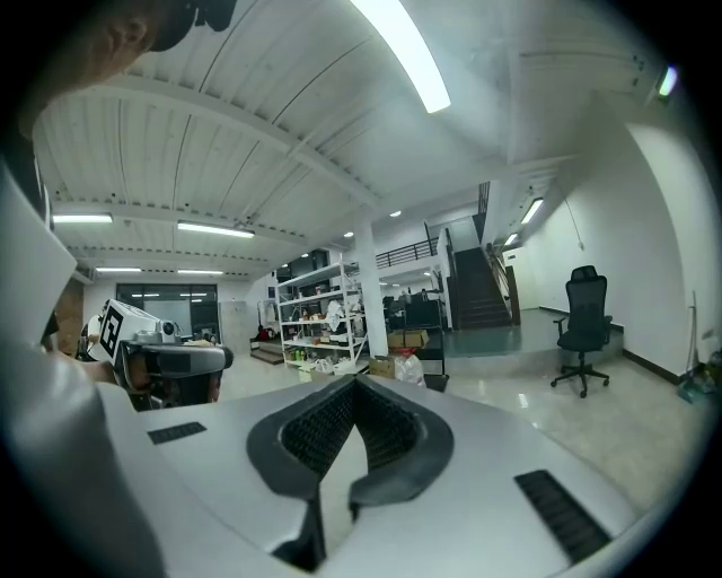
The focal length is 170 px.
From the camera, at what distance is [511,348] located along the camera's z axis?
6.093 feet

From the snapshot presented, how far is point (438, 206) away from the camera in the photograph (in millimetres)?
6795

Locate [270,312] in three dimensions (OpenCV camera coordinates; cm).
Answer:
(-353.2, 76.7, 633.3)

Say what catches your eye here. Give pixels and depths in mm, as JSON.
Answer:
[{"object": "jug", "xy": [408, 368], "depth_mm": 1487}]

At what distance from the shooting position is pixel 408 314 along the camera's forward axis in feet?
13.13

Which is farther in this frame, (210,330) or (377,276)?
(210,330)

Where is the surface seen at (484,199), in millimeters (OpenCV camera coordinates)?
(3675, -2741, 3950)

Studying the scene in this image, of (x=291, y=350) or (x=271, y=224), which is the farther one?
(x=291, y=350)

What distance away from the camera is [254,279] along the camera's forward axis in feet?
19.32

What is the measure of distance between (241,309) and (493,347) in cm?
700.0

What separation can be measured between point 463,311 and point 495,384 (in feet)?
9.30

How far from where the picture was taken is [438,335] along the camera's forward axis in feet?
11.38

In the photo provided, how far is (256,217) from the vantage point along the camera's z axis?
8.436 ft

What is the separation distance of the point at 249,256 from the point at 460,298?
20.306ft

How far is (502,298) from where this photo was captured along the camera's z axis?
11.915 feet

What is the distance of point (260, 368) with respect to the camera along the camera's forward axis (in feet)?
11.68

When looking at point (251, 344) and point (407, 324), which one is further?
point (251, 344)

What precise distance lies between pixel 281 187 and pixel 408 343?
120.84 inches
